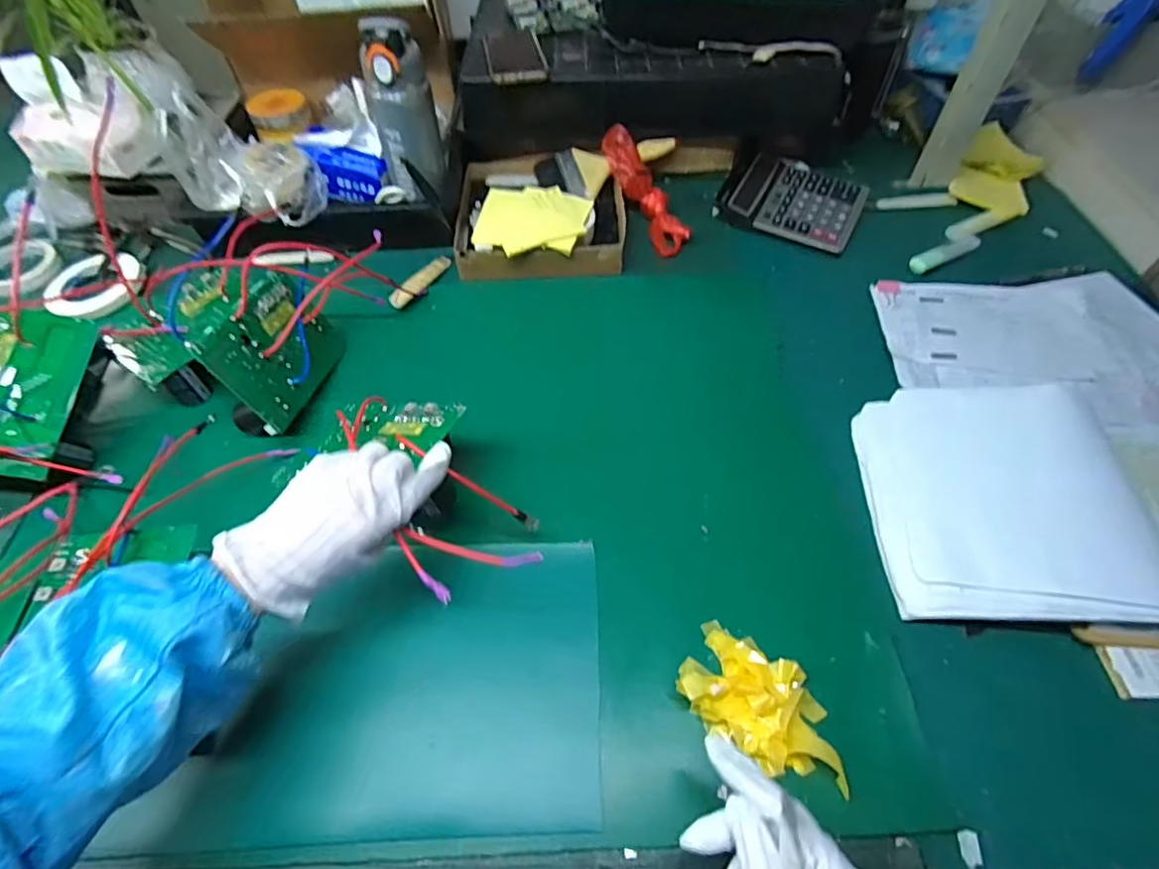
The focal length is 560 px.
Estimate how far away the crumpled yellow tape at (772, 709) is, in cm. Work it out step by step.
Edges: (678, 668), (849, 792)
Physical span ≈ 15.5 cm
Apparent span = sqrt((849 - 678)^2 + (792 - 668)^2) = 211 px
Depth = focal length * physical span / apparent span = 560 * 15.5 / 211 = 41.1 cm
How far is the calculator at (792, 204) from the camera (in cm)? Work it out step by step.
Edges: (725, 181), (858, 221)
Physical span ≈ 19.9 cm
Apparent span = sqrt((858 - 725)^2 + (221 - 181)^2) = 139 px
Depth = focal length * physical span / apparent span = 560 * 19.9 / 139 = 80.2 cm
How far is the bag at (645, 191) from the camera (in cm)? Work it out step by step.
Edges: (605, 133), (680, 251)
Physical span ≈ 19.5 cm
Apparent span = sqrt((680 - 605)^2 + (251 - 133)^2) = 140 px
Depth = focal length * physical span / apparent span = 560 * 19.5 / 140 = 78.0 cm
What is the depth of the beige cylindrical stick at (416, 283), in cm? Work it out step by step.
Edges: (390, 305), (451, 260)
Physical span ≈ 9.7 cm
Apparent span = sqrt((451 - 390)^2 + (305 - 260)^2) = 76 px
Depth = focal length * physical span / apparent span = 560 * 9.7 / 76 = 71.5 cm
